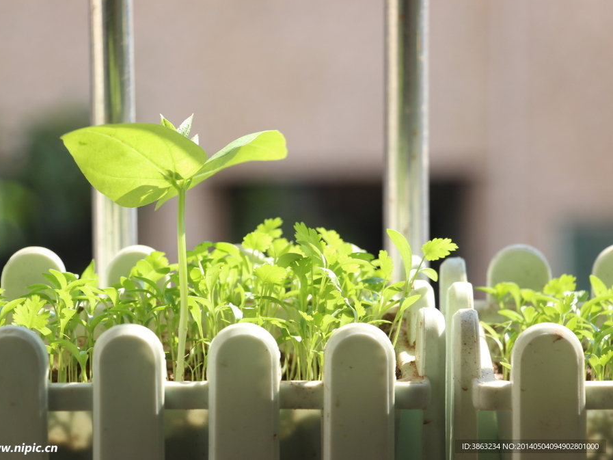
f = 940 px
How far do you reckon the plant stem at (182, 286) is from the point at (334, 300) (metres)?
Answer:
0.066
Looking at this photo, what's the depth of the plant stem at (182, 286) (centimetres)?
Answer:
37.9
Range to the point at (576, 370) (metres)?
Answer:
0.343
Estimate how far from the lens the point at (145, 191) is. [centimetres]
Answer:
38.0
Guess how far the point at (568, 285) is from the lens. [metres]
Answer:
0.441
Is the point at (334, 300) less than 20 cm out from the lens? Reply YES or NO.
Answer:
NO.
